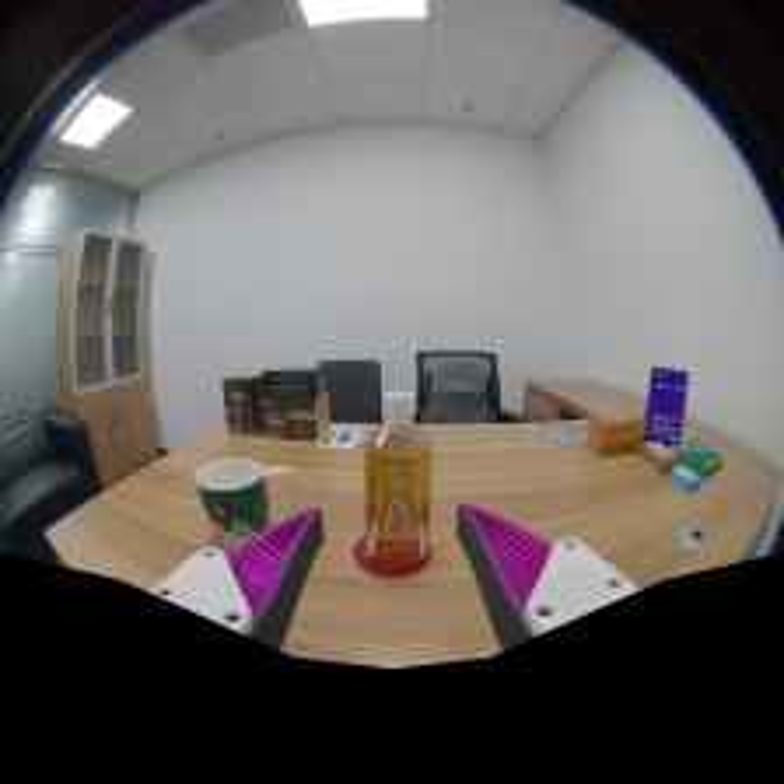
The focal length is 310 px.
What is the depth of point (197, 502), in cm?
38.3
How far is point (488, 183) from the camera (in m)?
1.552
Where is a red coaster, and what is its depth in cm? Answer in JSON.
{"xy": [362, 551], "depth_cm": 31.5}
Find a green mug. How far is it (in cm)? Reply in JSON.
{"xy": [232, 491], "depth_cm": 26.8}
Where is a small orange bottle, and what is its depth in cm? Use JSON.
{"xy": [397, 456], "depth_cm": 26.3}
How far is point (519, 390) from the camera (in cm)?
179.8
